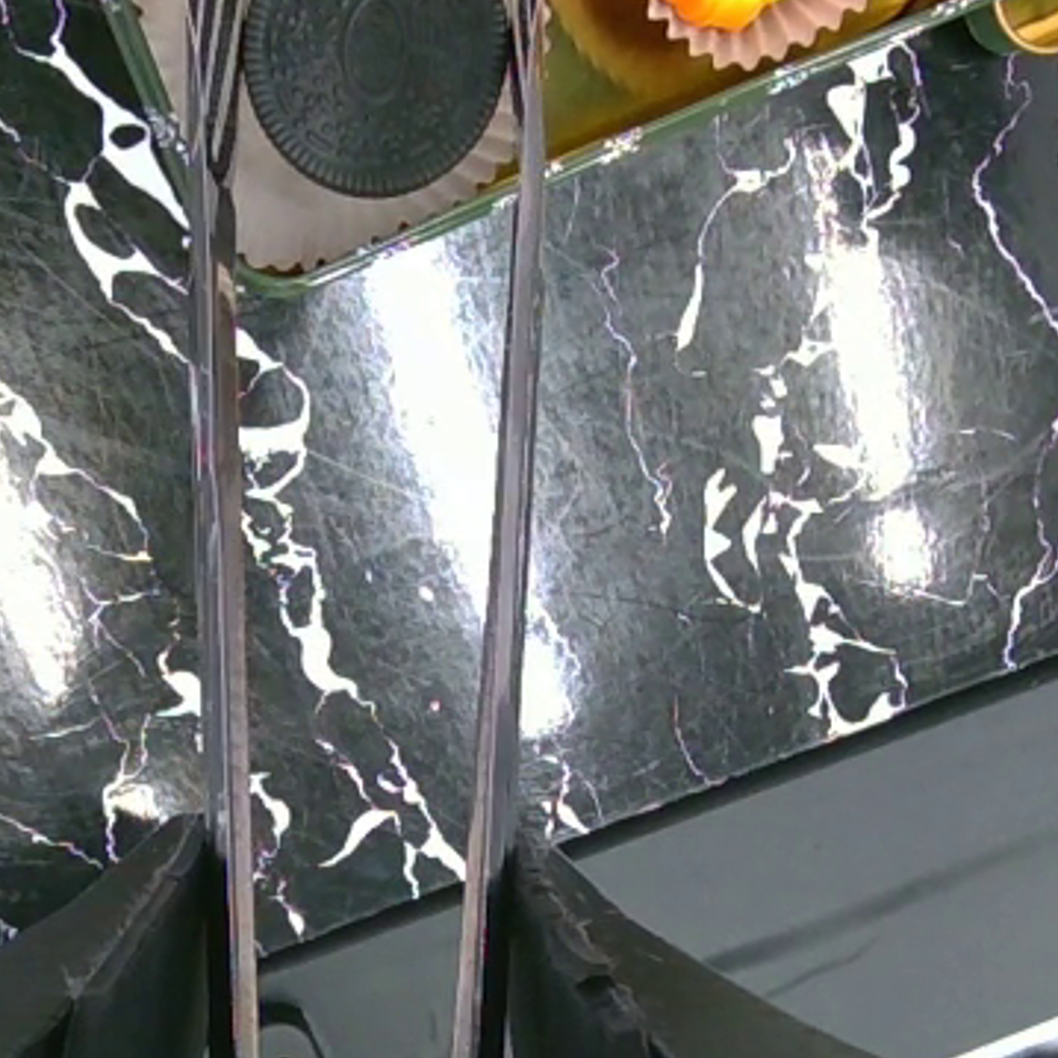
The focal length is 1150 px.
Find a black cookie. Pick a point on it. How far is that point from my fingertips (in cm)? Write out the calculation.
Where the fingertips would meet: at (361, 852), depth ~ 14.9 cm
Black cookie: at (375, 81), depth ~ 14.7 cm
Ahead = object depth - fingertip depth = 14.7 - 14.9 = -0.2 cm
Right of the fingertips ~ 0.2 cm
Down from the fingertips ~ -10.0 cm
Total distance = sqrt(ahead**2 + right**2 + down**2) = sqrt((-0.2)**2 + 0.2**2 + (-10.0)**2) = 10.0 cm
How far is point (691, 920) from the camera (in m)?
0.332
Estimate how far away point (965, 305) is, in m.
0.281
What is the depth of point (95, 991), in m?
0.088
